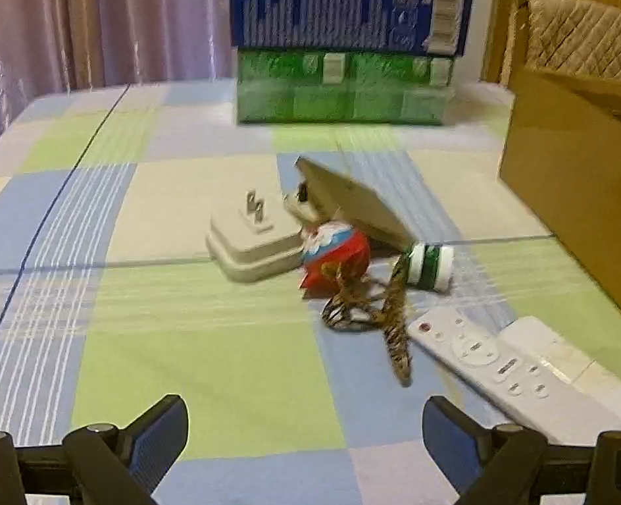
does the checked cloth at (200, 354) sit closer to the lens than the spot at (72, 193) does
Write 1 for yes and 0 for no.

1

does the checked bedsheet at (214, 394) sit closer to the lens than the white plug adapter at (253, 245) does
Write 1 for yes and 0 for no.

1

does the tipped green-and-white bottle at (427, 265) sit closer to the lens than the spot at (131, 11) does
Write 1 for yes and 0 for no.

1

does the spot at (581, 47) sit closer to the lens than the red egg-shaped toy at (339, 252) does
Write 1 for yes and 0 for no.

0

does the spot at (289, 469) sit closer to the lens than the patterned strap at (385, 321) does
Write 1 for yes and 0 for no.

1

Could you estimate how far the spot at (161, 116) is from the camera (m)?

~0.597 meters

